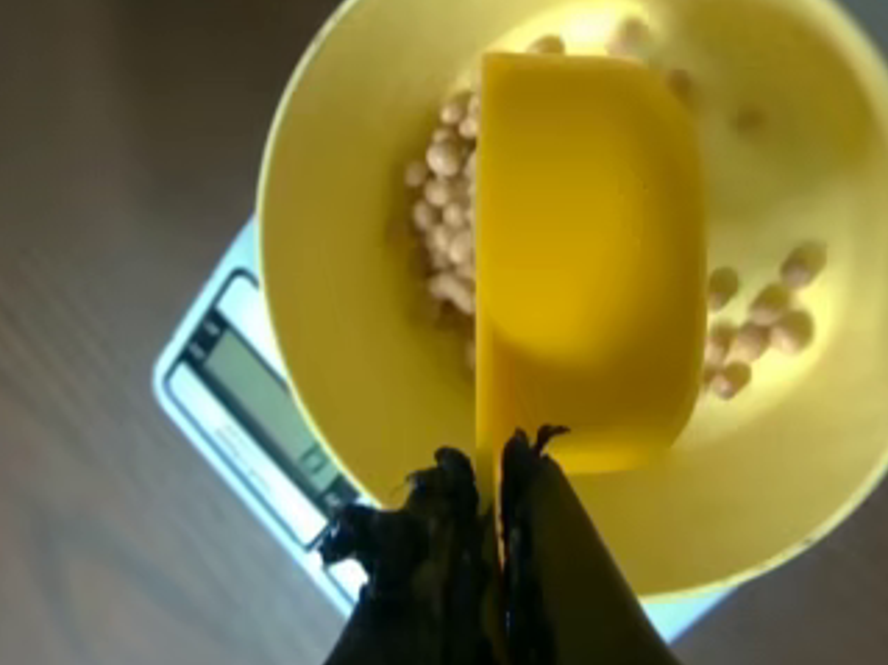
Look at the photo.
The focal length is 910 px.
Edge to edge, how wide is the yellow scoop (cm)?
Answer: 2.9
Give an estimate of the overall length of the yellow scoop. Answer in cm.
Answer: 5.4
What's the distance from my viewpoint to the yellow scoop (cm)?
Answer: 11.3
